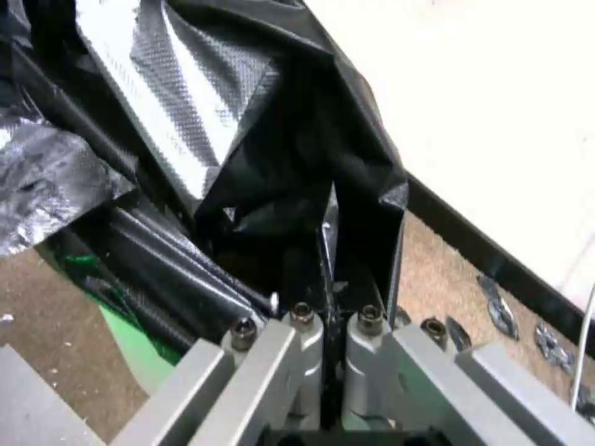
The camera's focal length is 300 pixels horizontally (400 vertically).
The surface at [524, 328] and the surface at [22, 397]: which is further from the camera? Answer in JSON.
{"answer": "surface at [524, 328]"}

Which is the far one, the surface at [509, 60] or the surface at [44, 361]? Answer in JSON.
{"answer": "surface at [509, 60]"}

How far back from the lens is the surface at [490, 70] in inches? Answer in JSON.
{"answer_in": 17.4}

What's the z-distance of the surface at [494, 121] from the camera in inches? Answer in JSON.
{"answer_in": 18.6}

